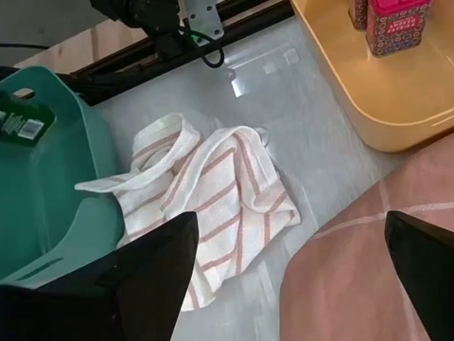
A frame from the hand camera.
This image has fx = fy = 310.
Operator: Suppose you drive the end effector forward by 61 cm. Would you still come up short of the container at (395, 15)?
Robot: no
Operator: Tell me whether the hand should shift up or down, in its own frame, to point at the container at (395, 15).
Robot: Shift up.
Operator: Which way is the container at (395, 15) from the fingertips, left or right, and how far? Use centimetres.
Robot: Roughly 14.1 cm right for the container at (395, 15).
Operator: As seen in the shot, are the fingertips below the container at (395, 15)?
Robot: Yes.
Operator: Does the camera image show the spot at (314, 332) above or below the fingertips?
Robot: In the camera image, the spot at (314, 332) is below the fingertips.
